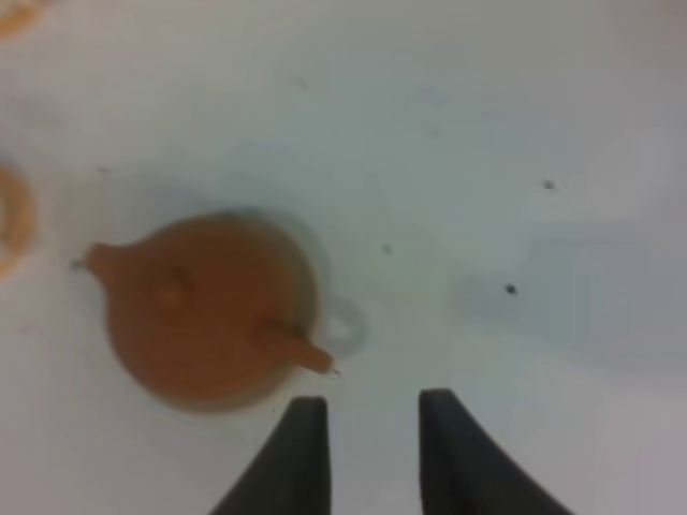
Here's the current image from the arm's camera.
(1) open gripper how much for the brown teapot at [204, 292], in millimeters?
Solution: Approximately 93 mm.
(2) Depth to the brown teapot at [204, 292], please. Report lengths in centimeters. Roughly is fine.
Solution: It's about 29 cm away.
